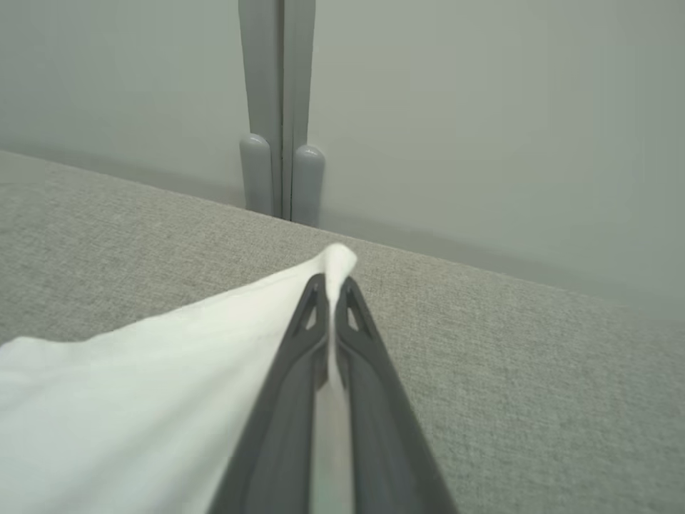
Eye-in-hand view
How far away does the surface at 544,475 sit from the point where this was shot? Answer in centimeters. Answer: 13.4 cm
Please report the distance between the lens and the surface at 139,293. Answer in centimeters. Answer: 15.6 cm
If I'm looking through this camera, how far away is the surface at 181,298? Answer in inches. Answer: 6.2 in
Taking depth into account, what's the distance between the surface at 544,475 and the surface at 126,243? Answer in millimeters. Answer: 215 mm
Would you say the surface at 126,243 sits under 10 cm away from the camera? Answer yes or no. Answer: No
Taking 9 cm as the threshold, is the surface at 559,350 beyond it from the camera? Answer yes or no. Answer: Yes
